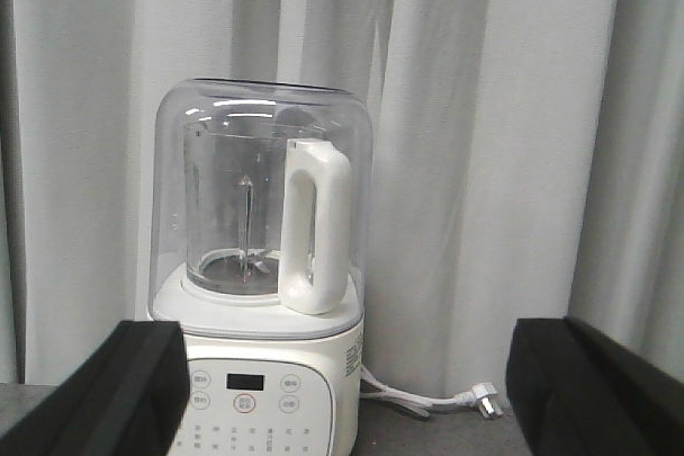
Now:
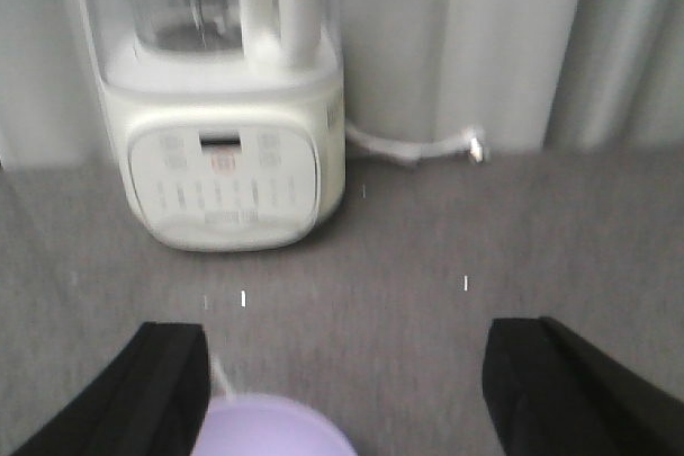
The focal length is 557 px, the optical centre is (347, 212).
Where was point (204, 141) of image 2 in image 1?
[230, 380]
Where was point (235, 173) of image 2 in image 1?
[254, 417]
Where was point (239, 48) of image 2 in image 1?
[274, 291]
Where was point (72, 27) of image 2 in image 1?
[127, 253]
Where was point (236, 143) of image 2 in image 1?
[260, 385]
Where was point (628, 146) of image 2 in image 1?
hidden
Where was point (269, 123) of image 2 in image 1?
[293, 367]
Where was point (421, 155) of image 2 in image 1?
[433, 403]
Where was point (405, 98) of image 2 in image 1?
[421, 347]
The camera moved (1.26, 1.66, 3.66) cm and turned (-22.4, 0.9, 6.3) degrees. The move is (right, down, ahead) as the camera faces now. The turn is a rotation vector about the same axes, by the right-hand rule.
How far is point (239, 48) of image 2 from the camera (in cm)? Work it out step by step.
Same point in image 1: (274, 291)
Lens distortion: small
With the camera's turn undone = (274, 291) rotated by (22.4, -0.9, -6.3) degrees = (261, 79)
Disparity in y = 79 − 48 = 31 px
Pixels from centre = 79 − 212 = -133 px
Depth = (focal length × move down − pixels from centre × move ahead) / disparity = (557 × 1.66 − (-133) × 3.66) / 31 = (924.62 − (-486.78)) / 31 = 1411.4 / 31 = 45.5 cm
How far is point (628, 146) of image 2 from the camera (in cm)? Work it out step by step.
Same point in image 1: hidden, so can't triangulate
Depth by eye ≈ 68.5 cm
